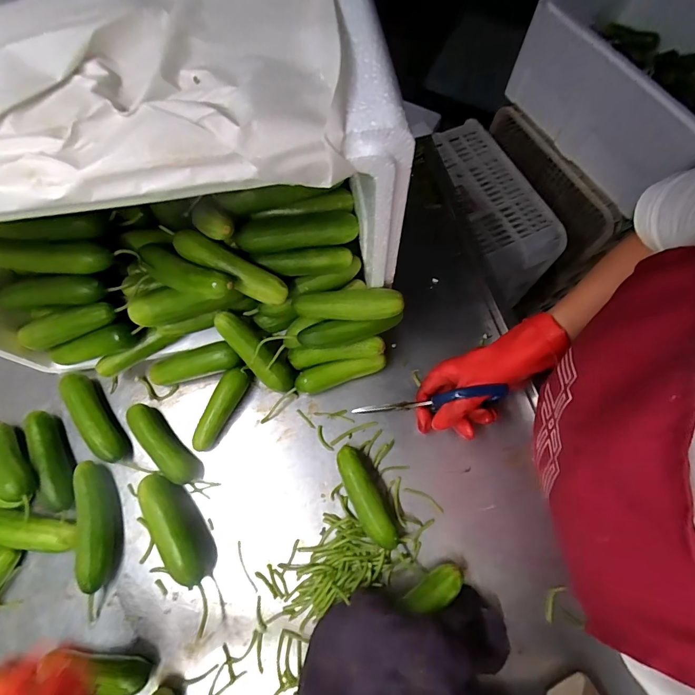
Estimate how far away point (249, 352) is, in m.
0.425
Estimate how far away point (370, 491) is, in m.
0.404
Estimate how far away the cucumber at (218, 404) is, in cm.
45.8
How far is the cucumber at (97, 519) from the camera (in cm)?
42.2
